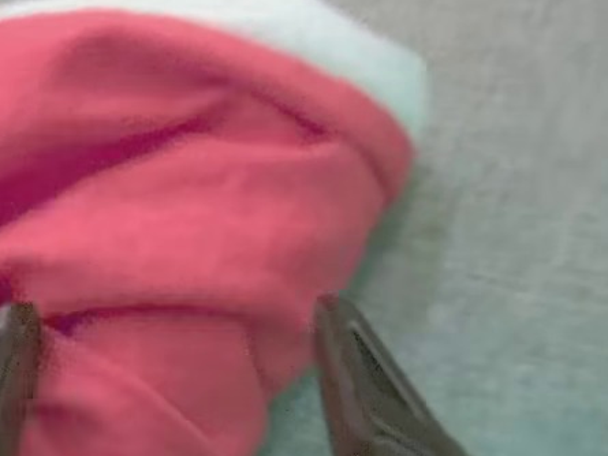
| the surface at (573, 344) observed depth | 4.8 inches |
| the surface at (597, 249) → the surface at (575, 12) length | 2.4 inches |
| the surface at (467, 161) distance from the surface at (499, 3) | 1.8 inches |
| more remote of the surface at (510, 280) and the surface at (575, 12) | The surface at (575, 12) |
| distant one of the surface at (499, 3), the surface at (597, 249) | The surface at (499, 3) |
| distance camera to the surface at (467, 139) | 5.8 inches |
